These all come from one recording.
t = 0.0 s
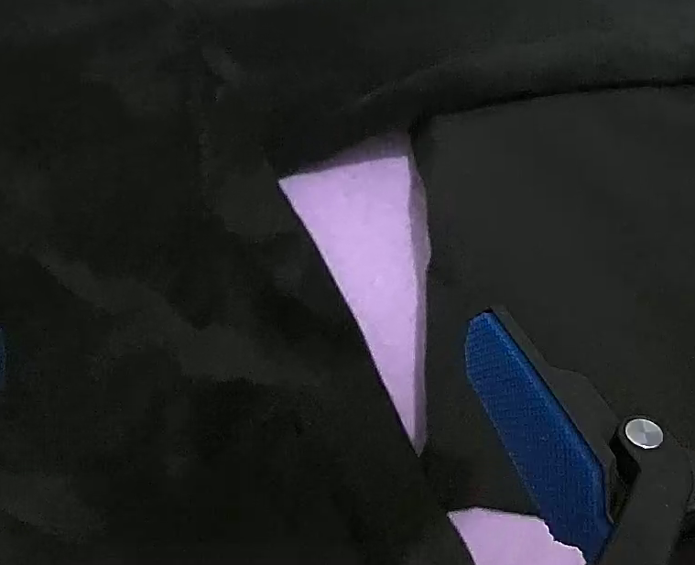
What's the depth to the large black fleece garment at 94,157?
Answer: 0.312 m
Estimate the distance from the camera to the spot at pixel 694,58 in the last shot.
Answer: 0.307 m
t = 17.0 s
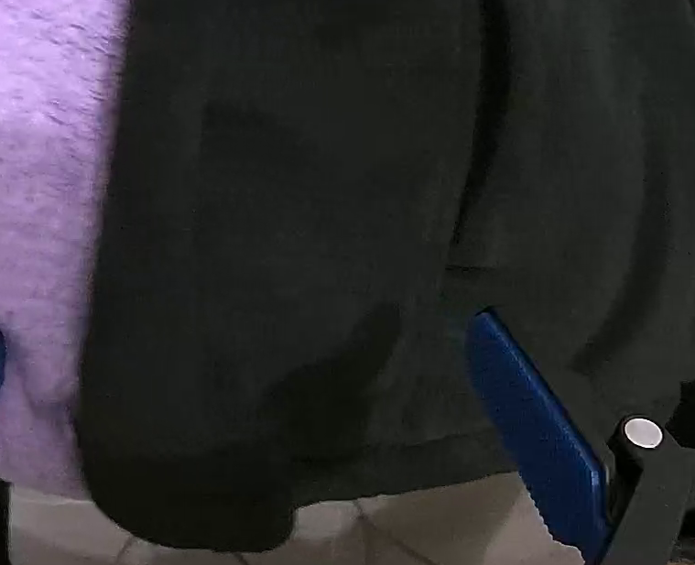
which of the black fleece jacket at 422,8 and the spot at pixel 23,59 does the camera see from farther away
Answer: the black fleece jacket at 422,8
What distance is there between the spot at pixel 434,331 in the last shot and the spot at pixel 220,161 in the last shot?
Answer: 0.069 m
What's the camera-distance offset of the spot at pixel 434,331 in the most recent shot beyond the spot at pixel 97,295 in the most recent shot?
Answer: 0.039 m
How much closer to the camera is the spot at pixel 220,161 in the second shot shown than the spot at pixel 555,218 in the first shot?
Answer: 0.170 m
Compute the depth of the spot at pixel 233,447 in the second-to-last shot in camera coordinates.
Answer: 0.283 m
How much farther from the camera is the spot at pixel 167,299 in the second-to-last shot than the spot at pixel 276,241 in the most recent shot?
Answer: 0.176 m
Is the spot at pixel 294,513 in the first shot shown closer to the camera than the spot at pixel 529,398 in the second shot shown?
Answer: no
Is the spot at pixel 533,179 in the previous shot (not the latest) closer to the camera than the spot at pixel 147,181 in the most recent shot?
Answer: no
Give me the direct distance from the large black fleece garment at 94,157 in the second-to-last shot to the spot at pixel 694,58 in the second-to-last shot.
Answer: 0.399 m
